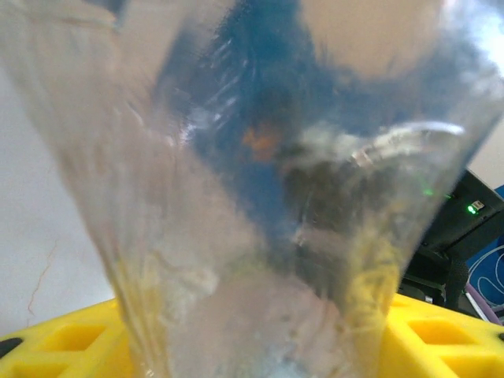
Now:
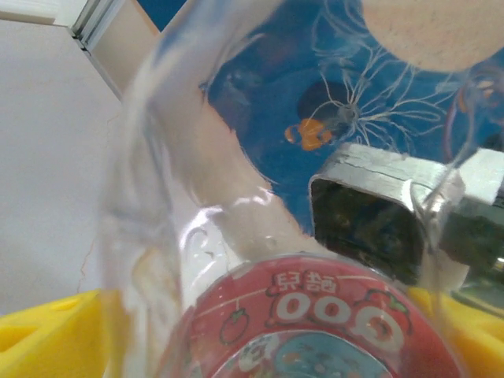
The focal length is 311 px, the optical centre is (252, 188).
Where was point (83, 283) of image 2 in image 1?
[33, 320]
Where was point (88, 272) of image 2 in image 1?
[39, 307]
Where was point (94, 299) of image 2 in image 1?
on the gripper
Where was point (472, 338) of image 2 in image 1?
on the gripper
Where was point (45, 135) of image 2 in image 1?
out of view
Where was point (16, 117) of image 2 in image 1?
out of view
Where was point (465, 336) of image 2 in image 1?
on the gripper
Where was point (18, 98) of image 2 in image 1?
out of view
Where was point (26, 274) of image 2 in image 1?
out of view
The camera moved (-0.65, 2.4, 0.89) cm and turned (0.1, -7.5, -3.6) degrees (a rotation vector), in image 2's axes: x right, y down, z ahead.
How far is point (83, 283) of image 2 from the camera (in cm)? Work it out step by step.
Match in image 1: (33, 320)
Lens distortion: small
Corrected for the turn = (33, 320) rotated by (-0.1, 7.5, 3.6) degrees = (82, 299)
Parallax in y = 299 - 283 = 16 px
Pixels from centre = 299 - 188 = 111 px
Depth = (focal length * move down - pixels from centre * move ahead) / parallax = (311 * 2.4 - 111 * 0.89) / 16 = (746.4 - 98.79) / 16 = 647.61 / 16 = 40.5 cm
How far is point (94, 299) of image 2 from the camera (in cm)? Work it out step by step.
Match in image 1: it moves with the camera, so can't triangulate
Estimated depth ~ 8.3 cm
